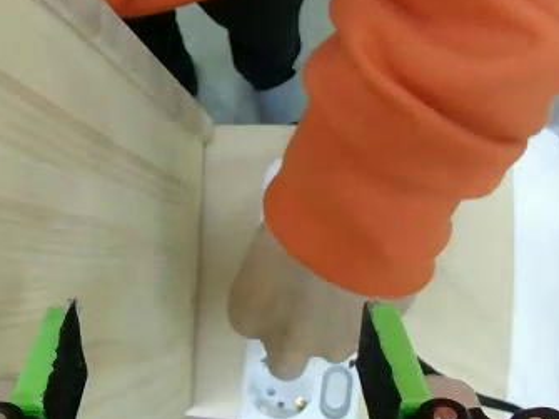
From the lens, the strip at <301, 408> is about 33.9 centimetres away.
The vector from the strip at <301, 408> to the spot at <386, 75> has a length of 21.3 centimetres.
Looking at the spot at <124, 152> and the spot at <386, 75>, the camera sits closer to the spot at <386, 75>.
